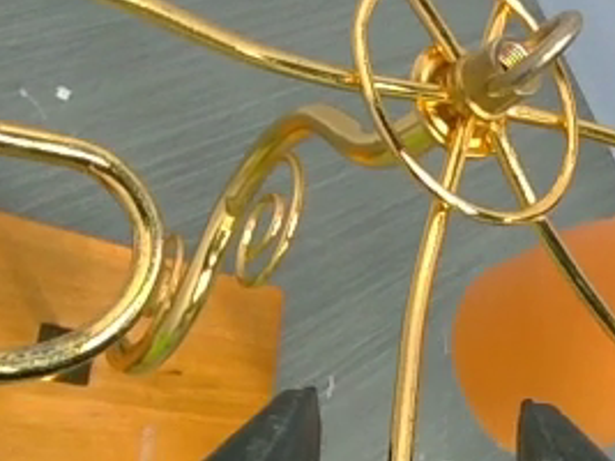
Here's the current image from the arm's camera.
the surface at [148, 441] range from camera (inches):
16.9
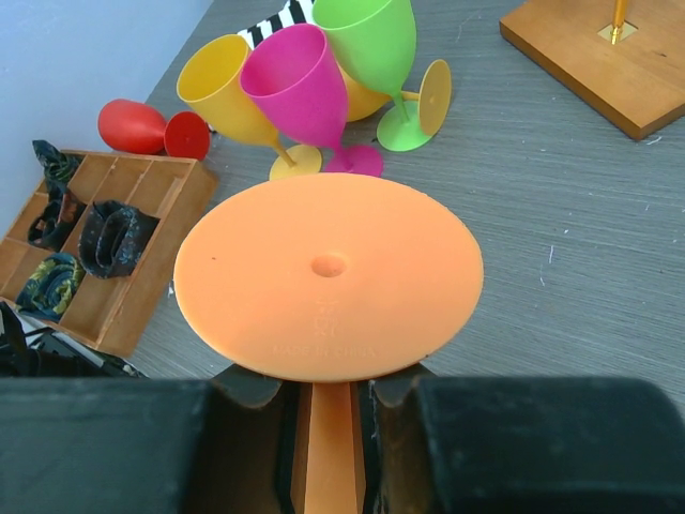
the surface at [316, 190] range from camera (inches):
5.0
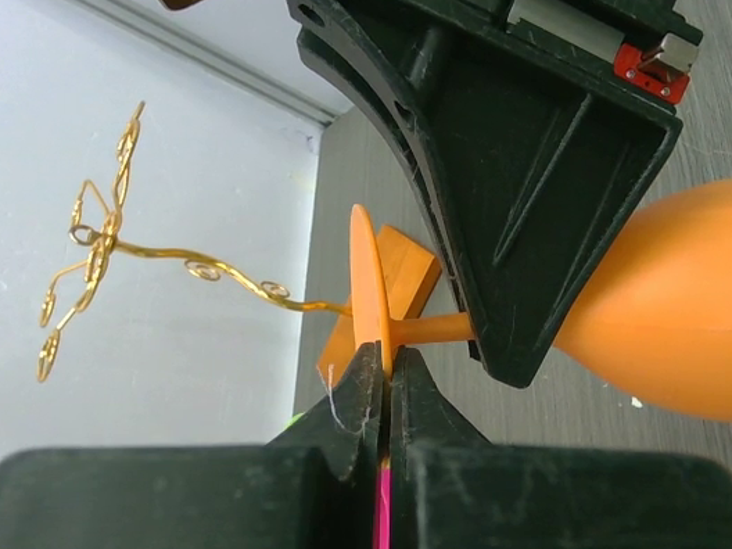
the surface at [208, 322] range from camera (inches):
30.6
